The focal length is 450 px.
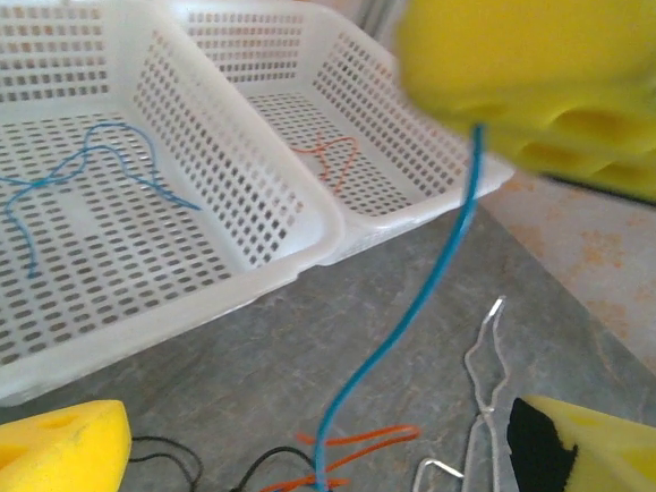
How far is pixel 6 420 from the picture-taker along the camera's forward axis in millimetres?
254

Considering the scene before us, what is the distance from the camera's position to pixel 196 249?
0.375 m

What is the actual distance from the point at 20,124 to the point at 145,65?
12.8 centimetres

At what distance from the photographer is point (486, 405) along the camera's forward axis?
38.9 centimetres

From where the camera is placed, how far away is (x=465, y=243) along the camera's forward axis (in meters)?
0.537

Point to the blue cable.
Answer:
[406, 323]

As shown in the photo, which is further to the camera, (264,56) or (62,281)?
(264,56)

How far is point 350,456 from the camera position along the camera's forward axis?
0.318 metres

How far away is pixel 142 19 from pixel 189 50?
0.075 meters

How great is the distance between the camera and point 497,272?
0.523 meters

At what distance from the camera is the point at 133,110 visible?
1.493ft

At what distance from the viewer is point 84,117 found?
434 mm

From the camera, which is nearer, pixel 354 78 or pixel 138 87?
pixel 138 87

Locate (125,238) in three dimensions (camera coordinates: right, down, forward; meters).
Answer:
(-0.167, -0.006, 0.359)

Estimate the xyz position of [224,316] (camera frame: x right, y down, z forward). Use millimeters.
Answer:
(-83, 57, 355)

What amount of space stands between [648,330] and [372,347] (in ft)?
1.285

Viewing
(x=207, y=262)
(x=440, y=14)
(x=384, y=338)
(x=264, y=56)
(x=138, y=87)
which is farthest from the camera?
(x=264, y=56)

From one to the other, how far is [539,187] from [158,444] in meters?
0.557
